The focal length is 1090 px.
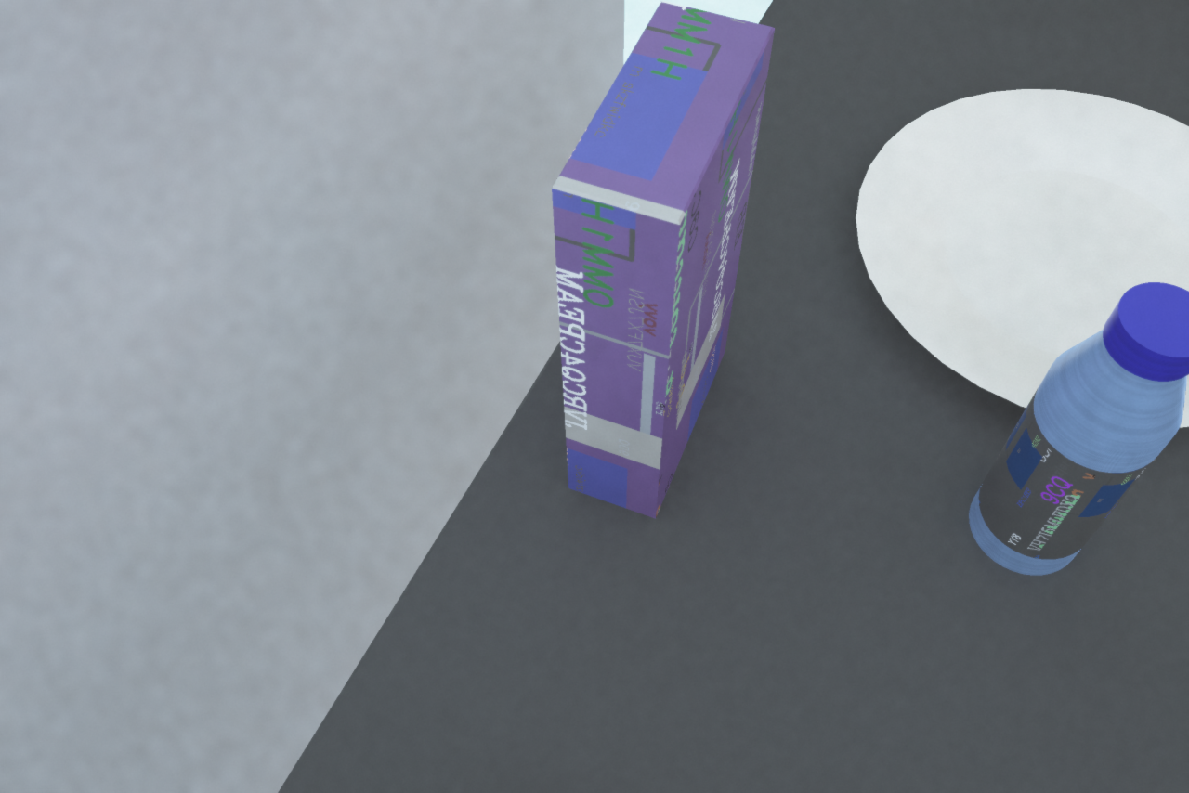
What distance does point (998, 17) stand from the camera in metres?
0.65

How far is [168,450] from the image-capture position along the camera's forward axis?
0.65 metres

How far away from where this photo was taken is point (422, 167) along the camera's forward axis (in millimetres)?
817

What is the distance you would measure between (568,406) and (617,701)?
0.12 meters

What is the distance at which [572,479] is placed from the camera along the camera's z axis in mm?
462

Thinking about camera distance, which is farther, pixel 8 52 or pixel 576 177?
pixel 8 52

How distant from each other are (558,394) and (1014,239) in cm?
24.3

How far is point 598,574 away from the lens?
448 millimetres

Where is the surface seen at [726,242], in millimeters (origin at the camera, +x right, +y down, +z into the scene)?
(50, -58, 408)

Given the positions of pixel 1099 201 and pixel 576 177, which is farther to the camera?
pixel 1099 201

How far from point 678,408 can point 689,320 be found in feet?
0.17

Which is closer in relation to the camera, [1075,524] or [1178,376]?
[1178,376]

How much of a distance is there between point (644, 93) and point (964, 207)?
27.6 centimetres

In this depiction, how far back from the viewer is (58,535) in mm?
590

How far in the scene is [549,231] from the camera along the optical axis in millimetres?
1120

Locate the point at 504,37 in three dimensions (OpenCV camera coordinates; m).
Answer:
(-0.071, -0.285, 0.865)

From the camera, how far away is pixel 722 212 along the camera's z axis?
1.231 ft
